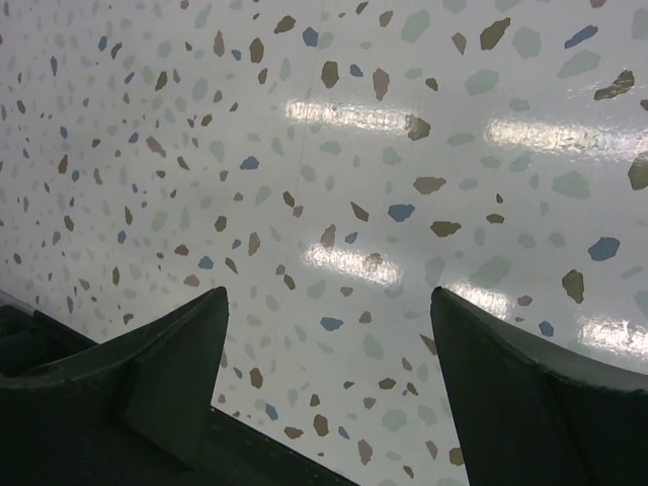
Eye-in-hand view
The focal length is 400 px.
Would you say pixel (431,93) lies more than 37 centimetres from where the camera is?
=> No.
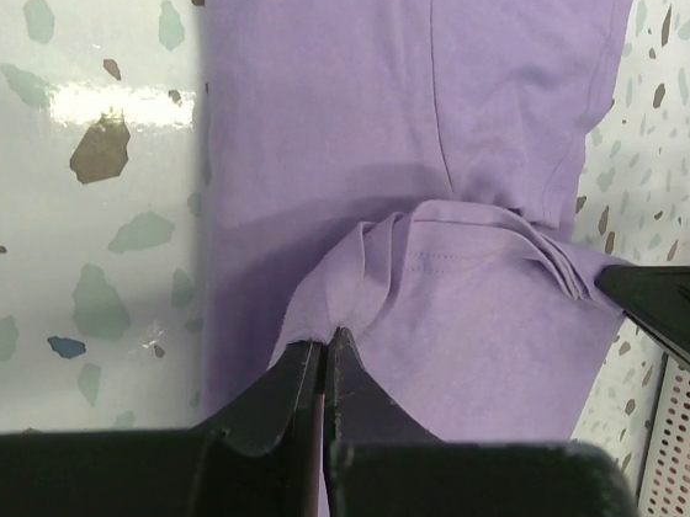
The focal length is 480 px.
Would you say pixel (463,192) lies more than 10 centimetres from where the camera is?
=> Yes.
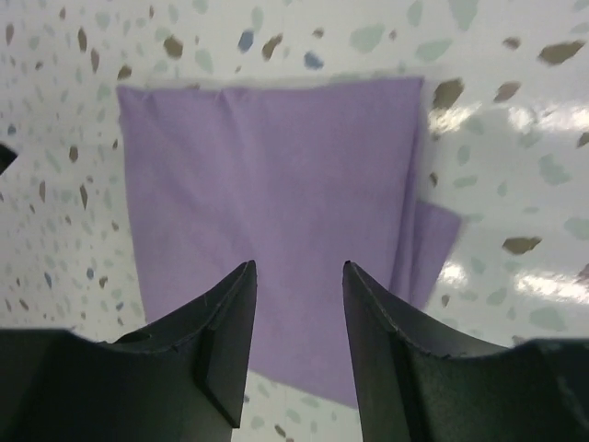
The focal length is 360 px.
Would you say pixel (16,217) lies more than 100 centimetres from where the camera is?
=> No.
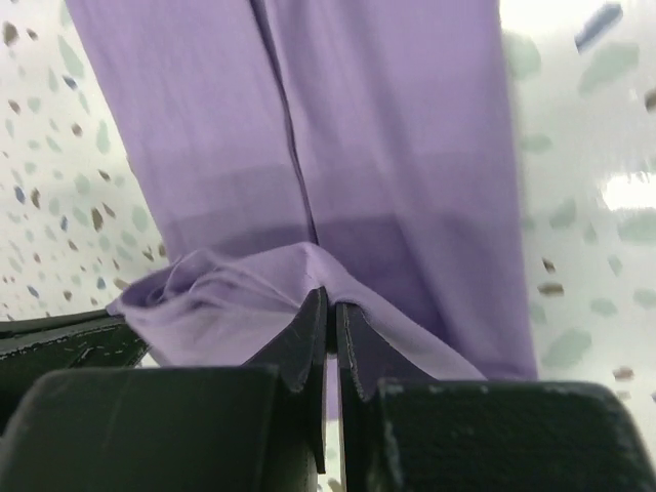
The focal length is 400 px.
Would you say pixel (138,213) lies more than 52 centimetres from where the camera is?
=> No.
